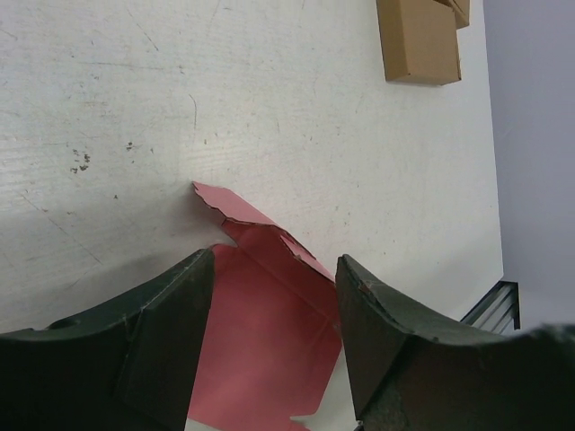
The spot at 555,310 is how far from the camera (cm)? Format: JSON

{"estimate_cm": 62.6}

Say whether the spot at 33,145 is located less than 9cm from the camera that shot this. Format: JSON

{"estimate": false}

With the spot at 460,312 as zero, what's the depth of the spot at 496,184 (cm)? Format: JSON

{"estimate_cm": 10.9}

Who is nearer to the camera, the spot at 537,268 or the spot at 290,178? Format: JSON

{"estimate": "spot at 290,178"}

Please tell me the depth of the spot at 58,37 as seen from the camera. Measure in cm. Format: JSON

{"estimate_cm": 16.6}

